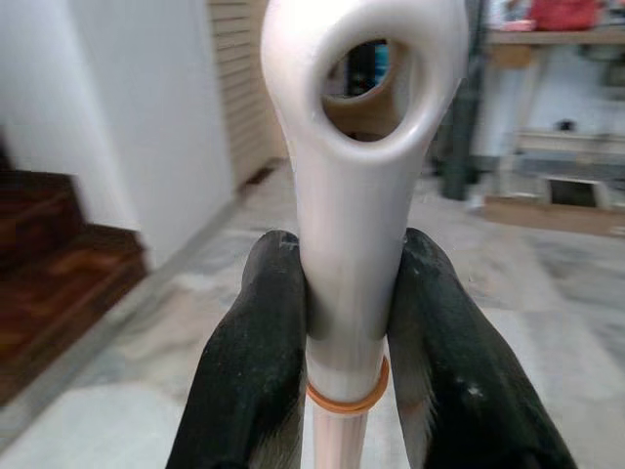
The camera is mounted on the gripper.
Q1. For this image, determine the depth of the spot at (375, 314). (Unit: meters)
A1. The camera is 0.086 m from the spot at (375, 314).

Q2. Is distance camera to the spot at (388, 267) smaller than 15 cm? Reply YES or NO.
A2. YES

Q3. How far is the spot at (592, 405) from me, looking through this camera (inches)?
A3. It's about 35.9 in away.

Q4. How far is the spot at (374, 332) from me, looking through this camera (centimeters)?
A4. Approximately 9.0 cm.

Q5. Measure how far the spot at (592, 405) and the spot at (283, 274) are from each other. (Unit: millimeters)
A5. That's roughly 1115 mm.

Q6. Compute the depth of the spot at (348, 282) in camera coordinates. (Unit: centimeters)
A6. Depth: 7.7 cm.

